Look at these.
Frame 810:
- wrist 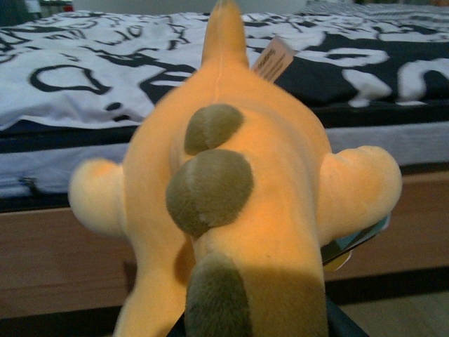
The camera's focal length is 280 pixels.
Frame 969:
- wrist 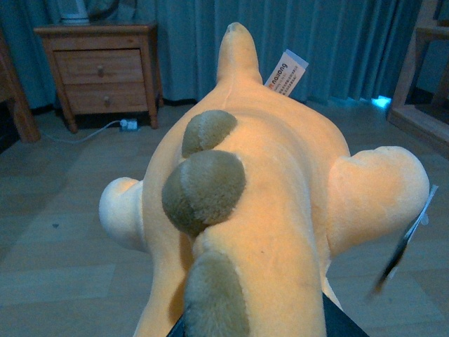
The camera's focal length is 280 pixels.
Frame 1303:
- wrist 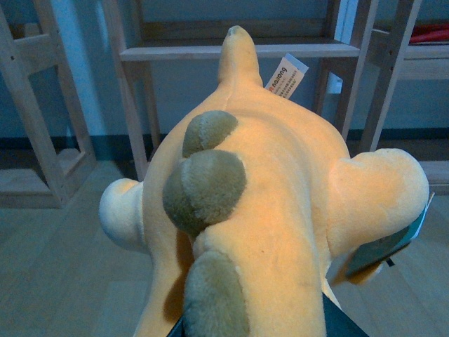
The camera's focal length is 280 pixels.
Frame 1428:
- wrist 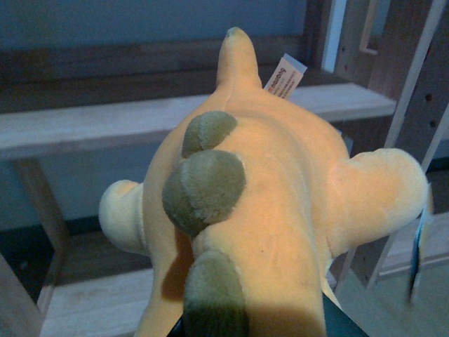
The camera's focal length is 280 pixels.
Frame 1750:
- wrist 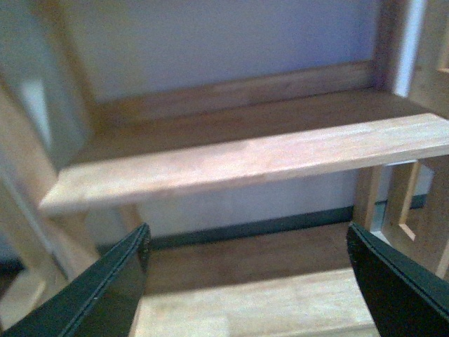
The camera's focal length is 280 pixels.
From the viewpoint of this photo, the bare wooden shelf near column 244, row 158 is 16.2 inches away.
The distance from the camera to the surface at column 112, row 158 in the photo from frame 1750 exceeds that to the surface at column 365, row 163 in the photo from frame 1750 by 4.4 inches.
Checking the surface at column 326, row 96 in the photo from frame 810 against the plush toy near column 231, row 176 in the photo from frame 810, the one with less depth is the plush toy near column 231, row 176 in the photo from frame 810.
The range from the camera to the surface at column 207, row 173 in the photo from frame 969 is 2.6 inches.
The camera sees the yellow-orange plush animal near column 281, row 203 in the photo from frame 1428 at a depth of 2.8 inches.
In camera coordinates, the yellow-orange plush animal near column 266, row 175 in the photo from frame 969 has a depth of 2.9 inches.
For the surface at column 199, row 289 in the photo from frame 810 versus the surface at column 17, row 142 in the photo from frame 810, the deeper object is the surface at column 17, row 142 in the photo from frame 810.
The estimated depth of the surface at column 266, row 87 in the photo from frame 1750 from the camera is 23.6 inches.
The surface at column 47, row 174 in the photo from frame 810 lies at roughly 11.0 inches from the camera.
